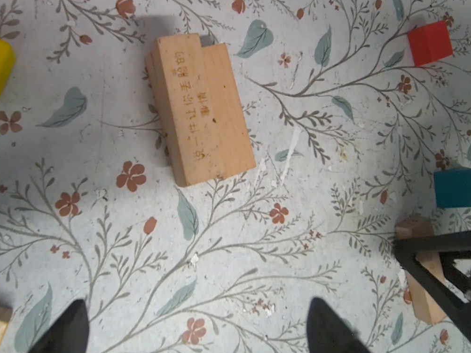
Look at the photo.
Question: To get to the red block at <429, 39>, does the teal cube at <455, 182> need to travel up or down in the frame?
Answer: up

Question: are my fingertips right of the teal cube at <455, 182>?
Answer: no

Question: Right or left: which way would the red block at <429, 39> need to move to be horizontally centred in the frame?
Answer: left

